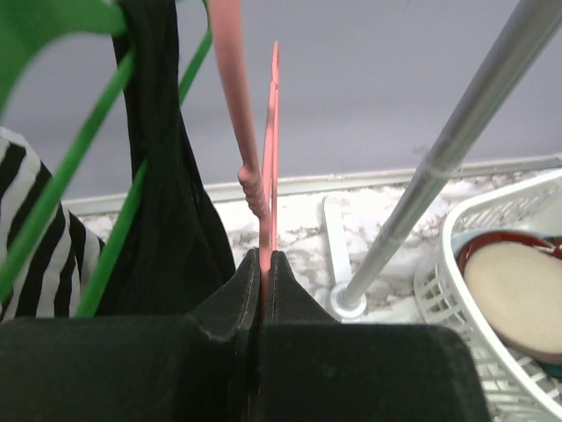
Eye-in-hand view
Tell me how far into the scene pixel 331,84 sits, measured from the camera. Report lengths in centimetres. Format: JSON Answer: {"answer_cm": 47.9}
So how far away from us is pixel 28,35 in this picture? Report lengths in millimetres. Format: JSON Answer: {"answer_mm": 116}
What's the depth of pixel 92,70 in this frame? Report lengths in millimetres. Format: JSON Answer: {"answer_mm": 403}
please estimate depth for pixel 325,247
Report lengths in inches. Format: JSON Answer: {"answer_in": 23.0}
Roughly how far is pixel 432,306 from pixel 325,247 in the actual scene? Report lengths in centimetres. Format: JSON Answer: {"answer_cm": 18.7}
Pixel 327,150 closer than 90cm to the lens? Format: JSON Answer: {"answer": true}
